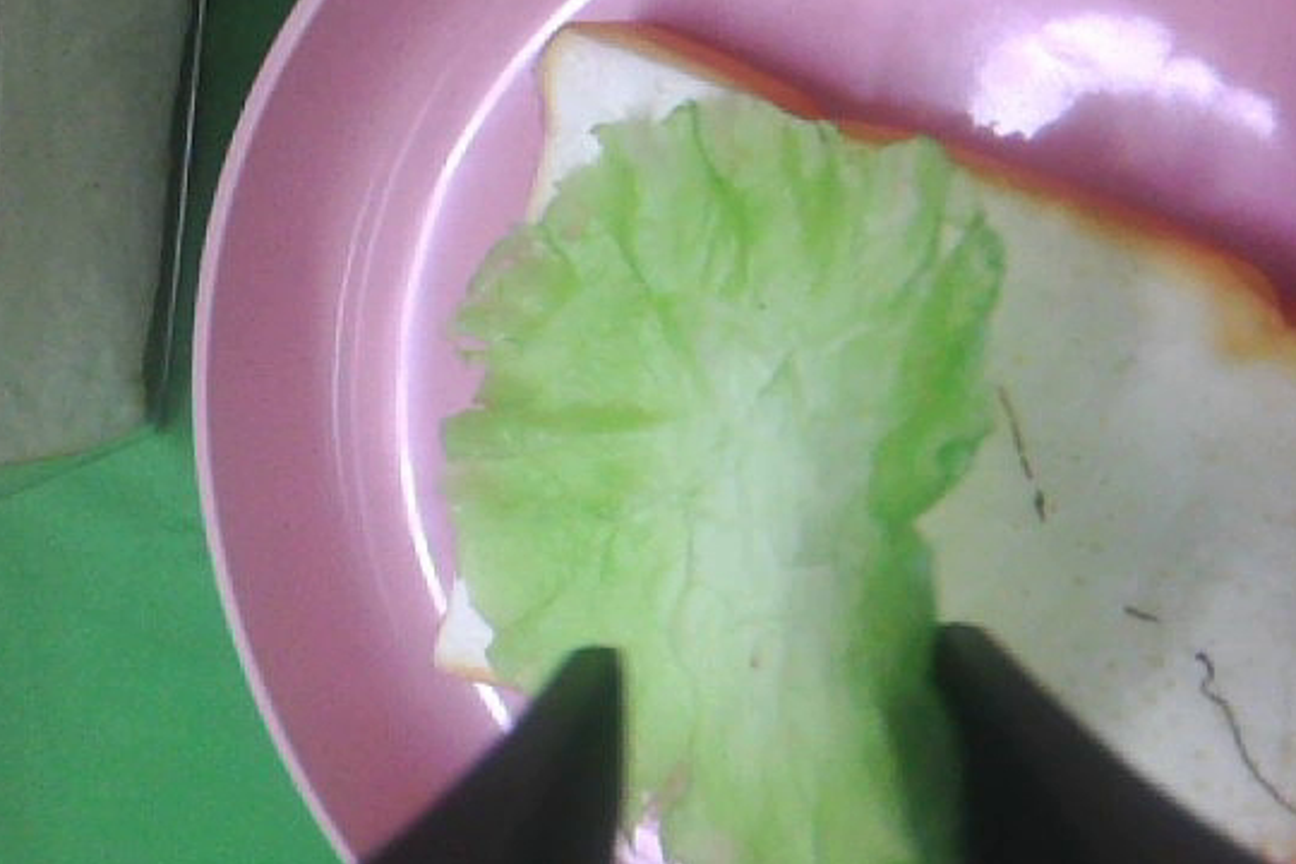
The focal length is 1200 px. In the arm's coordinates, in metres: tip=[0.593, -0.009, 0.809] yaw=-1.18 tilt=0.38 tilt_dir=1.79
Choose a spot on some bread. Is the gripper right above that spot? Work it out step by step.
Bread: pixel (1186, 577)
Where the gripper would land: (906, 502)
Gap right in the picture ≈ 0.039 m
Gap up in the picture ≈ 0.006 m (measured in the arm's xy plane; from this camera angle, the point appears below the landing spot)
Picture right, in the arm's axes = (cos(yaw), sin(yaw)) = (cos(-1.18), sin(-1.18)) = (0.381, -0.925)
Picture up, in the arm's axes = (-sin(yaw), cos(yaw)) = (0.925, 0.381)
Move = gap right · picture right + gap up · picture up = 0.039 · (0.381, -0.925) + 0.006 · (0.925, 0.381) = (0.020, -0.034) m
Target = tip + move = (0.593, -0.009) + (0.020, -0.034) = (0.613, -0.043) m
Length of the move = √(0.020² + (-0.034)²) = 0.039 m
Lined up (within 0.02 m)? 0.039 ≥ 0.02, so no
